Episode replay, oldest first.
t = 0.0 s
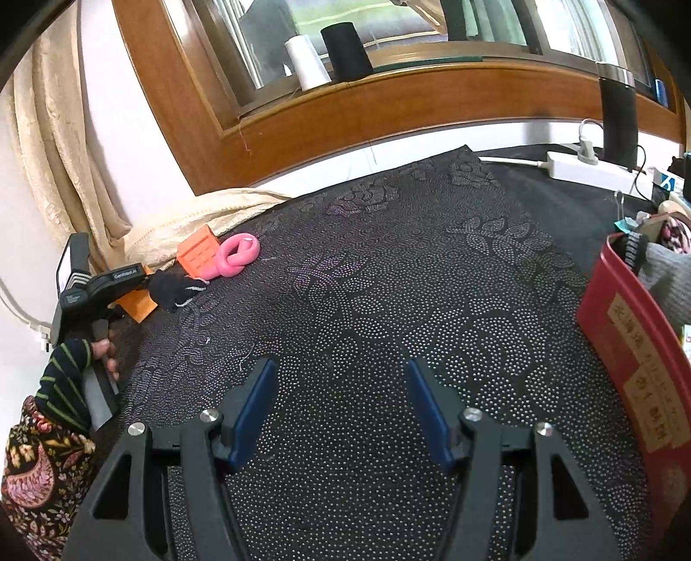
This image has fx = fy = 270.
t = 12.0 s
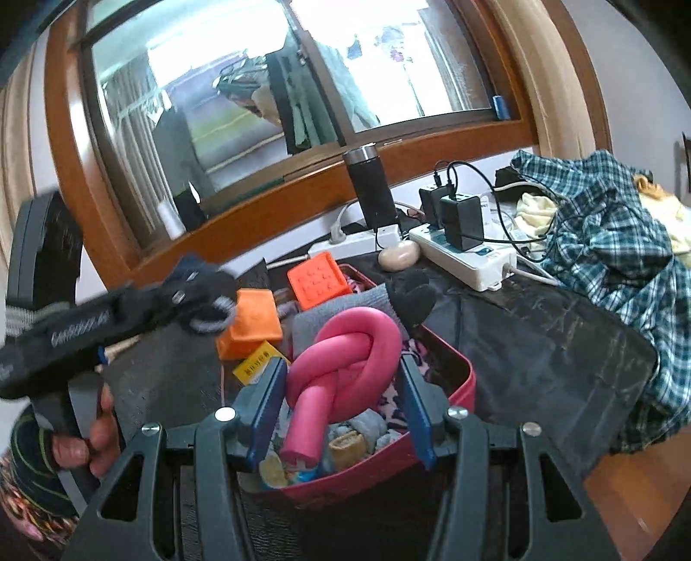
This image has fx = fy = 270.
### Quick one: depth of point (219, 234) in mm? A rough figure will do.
603

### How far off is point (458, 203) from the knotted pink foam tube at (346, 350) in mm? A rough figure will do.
250

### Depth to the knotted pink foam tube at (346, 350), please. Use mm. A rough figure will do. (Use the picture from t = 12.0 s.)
116

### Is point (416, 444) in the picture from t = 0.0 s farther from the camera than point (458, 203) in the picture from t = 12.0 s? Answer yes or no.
No.

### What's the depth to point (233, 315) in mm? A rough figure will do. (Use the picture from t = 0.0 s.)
246

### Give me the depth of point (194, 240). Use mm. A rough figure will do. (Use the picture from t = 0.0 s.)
294

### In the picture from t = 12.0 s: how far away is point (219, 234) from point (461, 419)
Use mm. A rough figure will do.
658

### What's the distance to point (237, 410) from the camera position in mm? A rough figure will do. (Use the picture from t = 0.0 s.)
78

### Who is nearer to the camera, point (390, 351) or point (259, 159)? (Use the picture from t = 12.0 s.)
point (390, 351)

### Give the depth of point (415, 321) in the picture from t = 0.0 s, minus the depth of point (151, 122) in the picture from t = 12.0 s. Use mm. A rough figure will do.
-1039

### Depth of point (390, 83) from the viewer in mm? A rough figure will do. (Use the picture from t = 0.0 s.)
307

